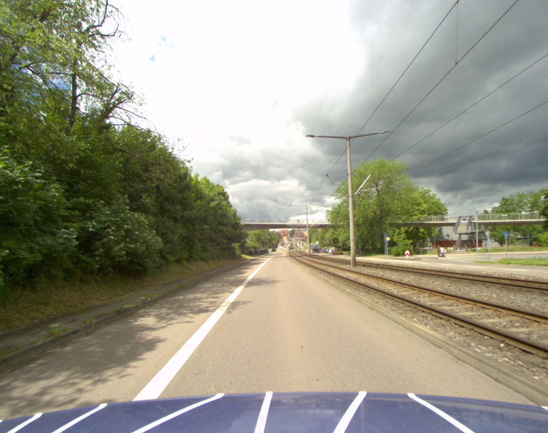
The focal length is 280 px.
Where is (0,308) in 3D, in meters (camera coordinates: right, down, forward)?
(-6.12, 2.06, 5.87)

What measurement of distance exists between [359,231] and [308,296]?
43454 millimetres

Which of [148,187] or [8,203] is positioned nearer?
[8,203]

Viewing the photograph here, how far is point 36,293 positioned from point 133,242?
358cm

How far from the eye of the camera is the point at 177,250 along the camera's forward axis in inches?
721

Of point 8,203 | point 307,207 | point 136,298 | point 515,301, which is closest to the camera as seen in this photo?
point 8,203

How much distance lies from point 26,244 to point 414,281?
13.5m

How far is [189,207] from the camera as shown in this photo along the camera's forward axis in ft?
68.3

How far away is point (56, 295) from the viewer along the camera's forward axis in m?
7.58

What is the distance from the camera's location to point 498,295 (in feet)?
26.6

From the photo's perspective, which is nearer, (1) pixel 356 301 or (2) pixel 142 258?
(1) pixel 356 301

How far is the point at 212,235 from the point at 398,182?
33.6 metres

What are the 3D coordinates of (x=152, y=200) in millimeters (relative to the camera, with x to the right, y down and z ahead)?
(-6117, -767, 14083)

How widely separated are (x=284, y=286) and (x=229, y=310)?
5027 millimetres

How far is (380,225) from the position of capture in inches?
1978

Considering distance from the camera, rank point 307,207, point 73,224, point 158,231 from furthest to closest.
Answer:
point 307,207, point 158,231, point 73,224

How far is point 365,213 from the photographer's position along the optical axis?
48503mm

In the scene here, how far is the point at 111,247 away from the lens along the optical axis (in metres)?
8.89

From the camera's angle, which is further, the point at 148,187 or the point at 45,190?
the point at 148,187

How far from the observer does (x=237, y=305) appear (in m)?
8.31

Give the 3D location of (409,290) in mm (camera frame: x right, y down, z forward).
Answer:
(4995, 2747, 9983)

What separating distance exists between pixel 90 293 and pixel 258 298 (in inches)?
221

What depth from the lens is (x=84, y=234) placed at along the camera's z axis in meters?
8.62
